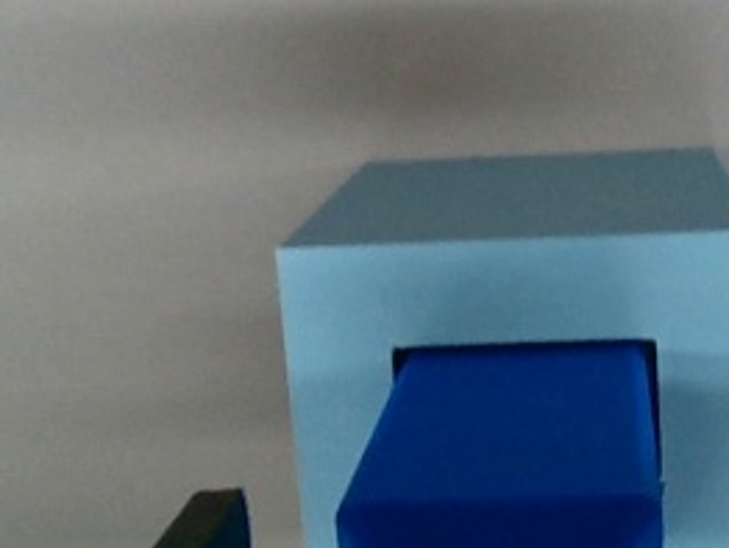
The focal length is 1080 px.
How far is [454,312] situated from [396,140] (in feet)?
0.274

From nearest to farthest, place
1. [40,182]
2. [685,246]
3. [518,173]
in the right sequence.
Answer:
1. [685,246]
2. [518,173]
3. [40,182]

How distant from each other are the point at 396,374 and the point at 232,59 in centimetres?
10.7

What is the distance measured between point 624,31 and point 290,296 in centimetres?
11.0

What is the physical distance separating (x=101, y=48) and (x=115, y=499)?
4.89 inches

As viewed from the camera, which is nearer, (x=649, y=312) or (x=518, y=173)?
(x=649, y=312)

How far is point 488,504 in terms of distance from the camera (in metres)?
0.154

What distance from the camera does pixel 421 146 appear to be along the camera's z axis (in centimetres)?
27.6

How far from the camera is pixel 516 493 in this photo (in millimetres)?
154

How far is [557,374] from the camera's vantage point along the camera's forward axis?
191 mm

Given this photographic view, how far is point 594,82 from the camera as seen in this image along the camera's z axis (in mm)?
262

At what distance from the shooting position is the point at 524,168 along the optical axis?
0.258m

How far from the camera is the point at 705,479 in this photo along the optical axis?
8.05 inches

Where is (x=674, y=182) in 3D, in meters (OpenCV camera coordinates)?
(0.068, -0.020, 0.231)

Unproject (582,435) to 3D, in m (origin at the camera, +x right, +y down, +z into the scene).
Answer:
(0.034, 0.025, 0.170)

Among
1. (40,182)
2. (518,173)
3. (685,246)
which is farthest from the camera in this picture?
(40,182)

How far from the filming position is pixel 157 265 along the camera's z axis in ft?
0.984

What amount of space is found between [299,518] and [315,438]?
104 millimetres

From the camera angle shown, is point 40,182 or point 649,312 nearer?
point 649,312

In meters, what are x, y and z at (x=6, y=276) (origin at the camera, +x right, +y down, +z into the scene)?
(-0.092, -0.001, 0.309)

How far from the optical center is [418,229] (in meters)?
0.213

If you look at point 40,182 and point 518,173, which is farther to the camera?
point 40,182

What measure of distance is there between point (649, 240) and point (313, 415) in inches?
2.86
